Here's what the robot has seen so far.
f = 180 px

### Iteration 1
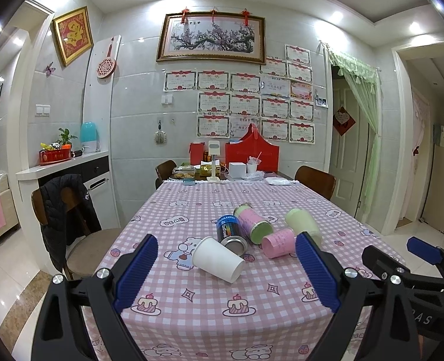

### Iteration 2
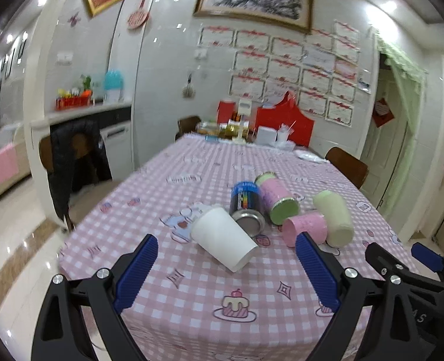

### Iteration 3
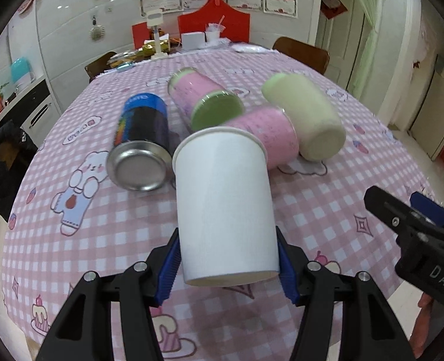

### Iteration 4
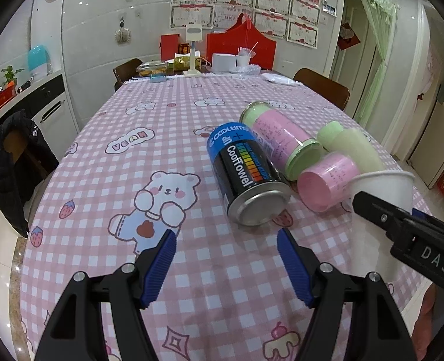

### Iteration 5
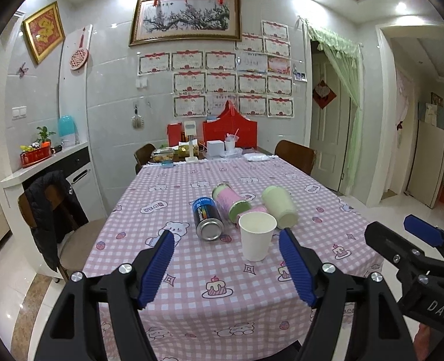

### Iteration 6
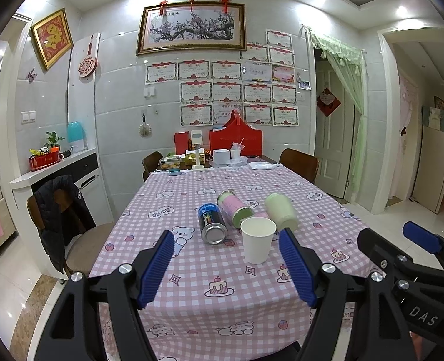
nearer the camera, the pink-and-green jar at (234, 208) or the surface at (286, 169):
pink-and-green jar at (234, 208)
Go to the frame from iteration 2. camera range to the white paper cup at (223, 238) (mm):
239
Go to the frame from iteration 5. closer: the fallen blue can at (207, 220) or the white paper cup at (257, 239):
white paper cup
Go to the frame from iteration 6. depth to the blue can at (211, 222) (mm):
421
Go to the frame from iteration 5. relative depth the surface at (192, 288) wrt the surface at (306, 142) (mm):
-1429
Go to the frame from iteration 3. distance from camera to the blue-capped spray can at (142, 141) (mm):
135
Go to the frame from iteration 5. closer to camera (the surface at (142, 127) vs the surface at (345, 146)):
surface at (142, 127)
